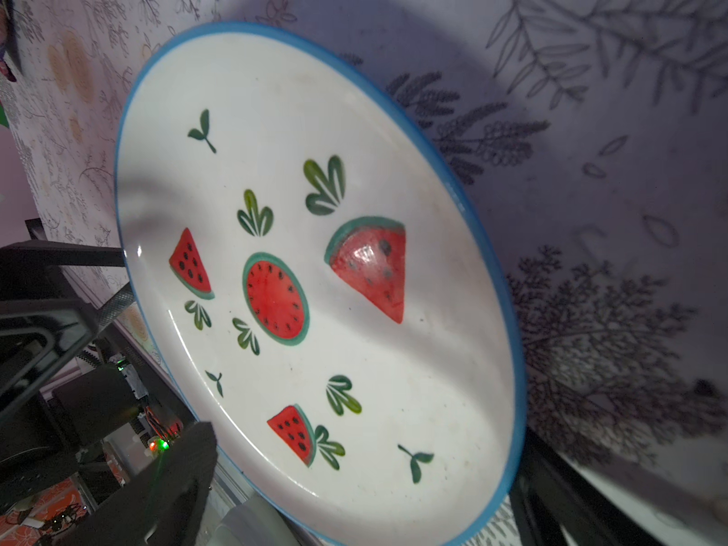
Q: Checking: how far is the spot at <258, 58> from my camera right now, in metres? Format: JSON
A: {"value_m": 0.086}
Q: What's the camera depth reading for the spot at <678, 192>, in metres? Format: JSON
A: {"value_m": 0.064}
Q: I want to know how far the spot at <68, 65> is from the spot at <678, 192>. Report lengths in metres. Format: JSON
A: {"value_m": 0.327}
Q: What is the depth separation between the spot at <650, 126> and the spot at <68, 65>, the farther of the two, in metres? Format: JSON
A: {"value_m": 0.142}
Q: In this picture, how far from the camera is the spot at <149, 78>, in metres? Format: JSON
A: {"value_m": 0.107}
